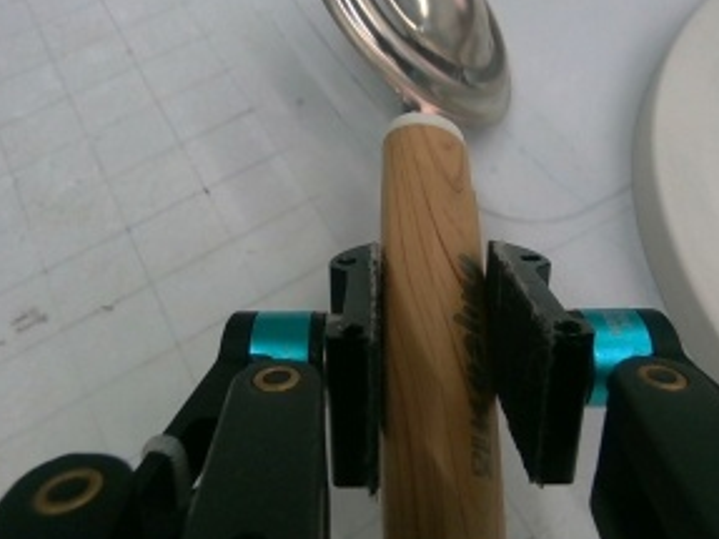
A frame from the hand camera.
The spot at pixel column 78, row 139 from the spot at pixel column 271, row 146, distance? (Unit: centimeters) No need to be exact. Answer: 6 cm.
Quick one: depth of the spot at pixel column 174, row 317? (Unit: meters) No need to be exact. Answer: 0.14 m.
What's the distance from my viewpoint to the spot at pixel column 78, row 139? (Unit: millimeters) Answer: 166 mm.
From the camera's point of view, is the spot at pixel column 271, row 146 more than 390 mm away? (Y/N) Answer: N.
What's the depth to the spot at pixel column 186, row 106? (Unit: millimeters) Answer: 168 mm.
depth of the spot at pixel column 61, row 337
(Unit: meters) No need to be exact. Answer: 0.14 m.
